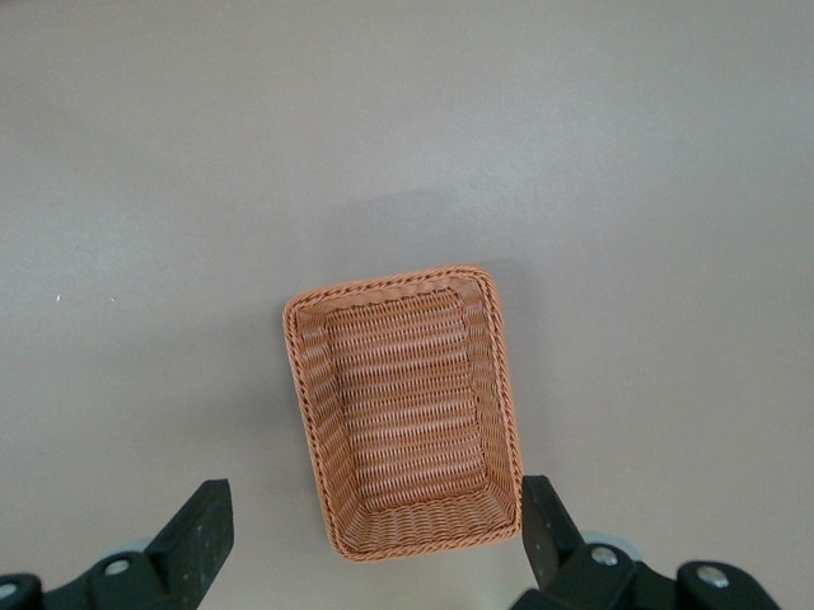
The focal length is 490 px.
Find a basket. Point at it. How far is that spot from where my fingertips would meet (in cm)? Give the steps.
Where the fingertips would meet: pixel (377, 486), depth ≈ 16.4 cm
Basket: pixel (397, 356), depth ≈ 62.0 cm
Ahead = object depth − fingertip depth = 62.0 − 16.4 = 45.6 cm
Right of the fingertips ≈ -0.5 cm
Down from the fingertips ≈ 0.2 cm
Total distance = √(ahead² + right² + down²) = √(45.6² + (-0.5)² + 0.2²) = 45.6 cm
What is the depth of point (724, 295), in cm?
60.5
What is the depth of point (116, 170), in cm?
59.8
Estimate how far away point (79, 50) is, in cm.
57.8
